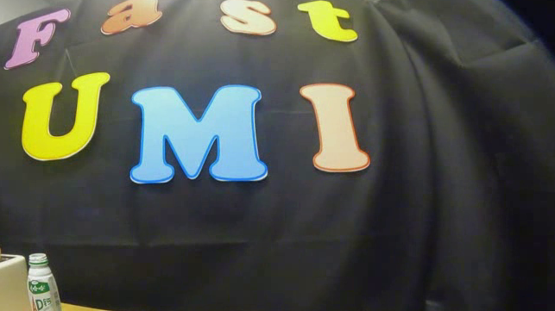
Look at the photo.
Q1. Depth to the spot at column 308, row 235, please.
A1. About 27 in

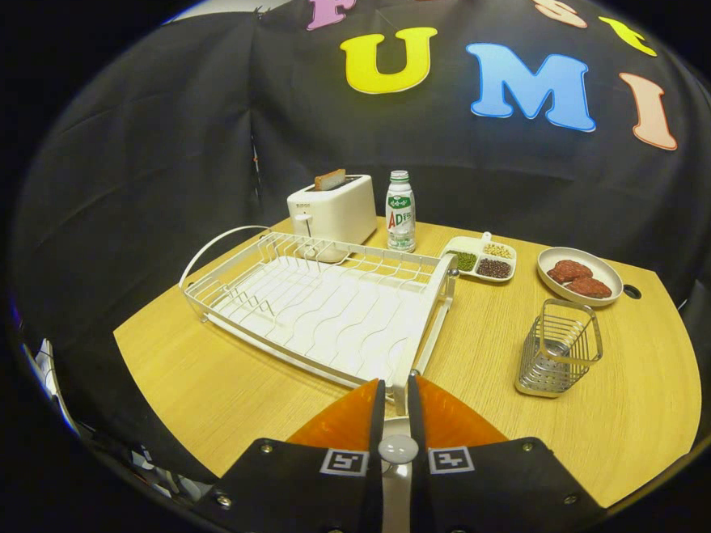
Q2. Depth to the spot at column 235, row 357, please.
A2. About 14 in

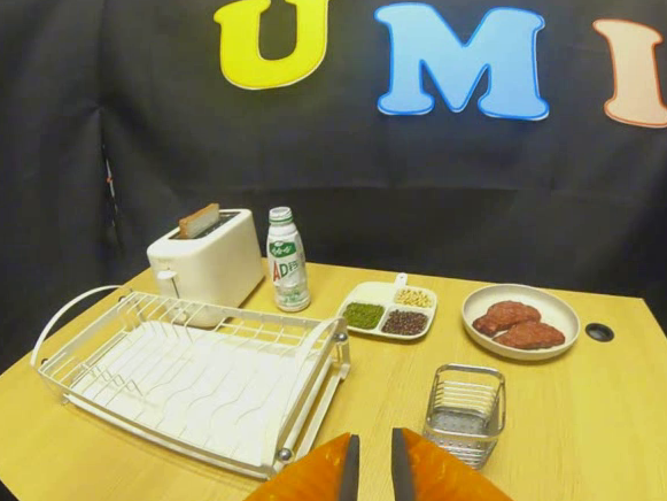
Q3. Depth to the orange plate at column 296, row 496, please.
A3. About 3 in

